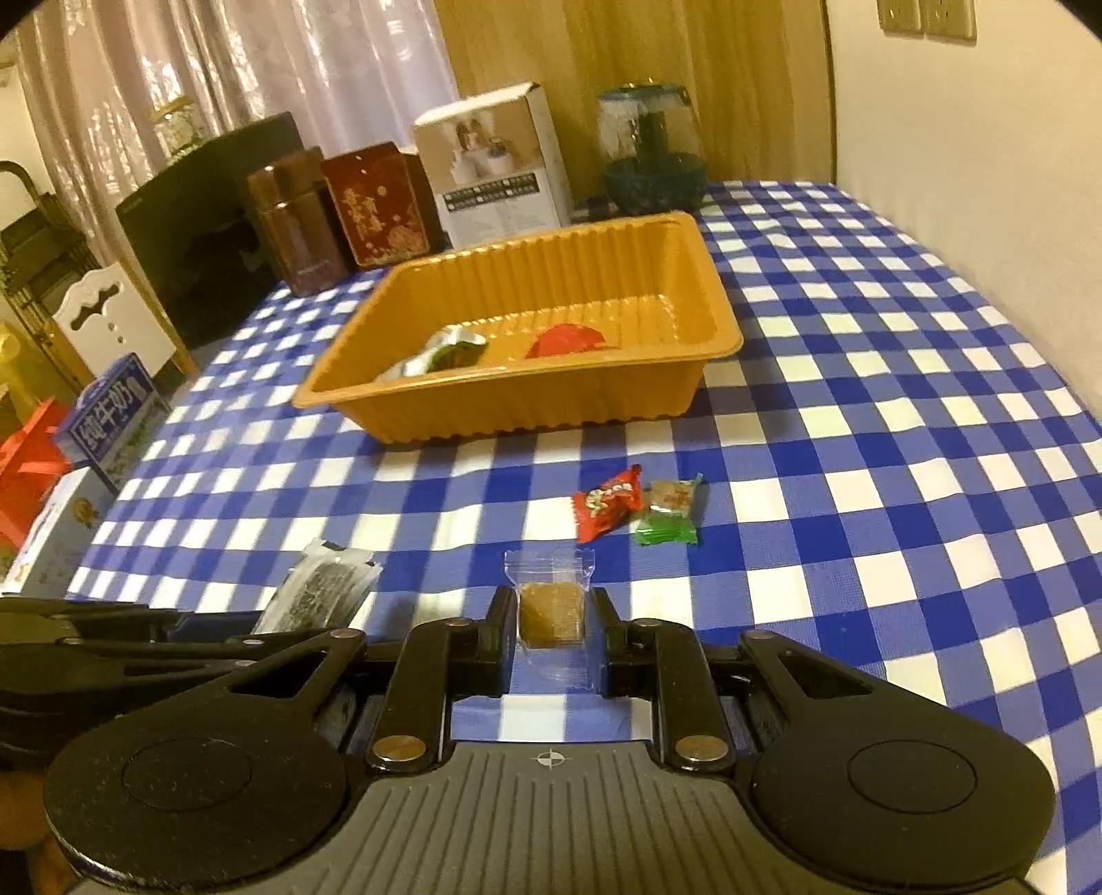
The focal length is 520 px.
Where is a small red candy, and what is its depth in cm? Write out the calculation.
Position in the image: (610, 502)
Edges: (575, 521), (642, 488)
Apparent size = sqrt((642 - 575)^2 + (521 - 488)^2) = 75 px
Physical size ≈ 3.9 cm
Depth = focal length * physical size / apparent size = 520 * 3.9 / 75 = 27.0 cm
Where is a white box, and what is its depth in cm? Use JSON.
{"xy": [493, 165], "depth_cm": 48.4}
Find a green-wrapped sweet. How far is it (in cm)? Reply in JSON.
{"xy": [669, 513], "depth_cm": 24.2}
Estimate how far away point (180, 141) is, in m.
0.632
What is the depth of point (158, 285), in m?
0.772
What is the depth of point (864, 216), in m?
0.483
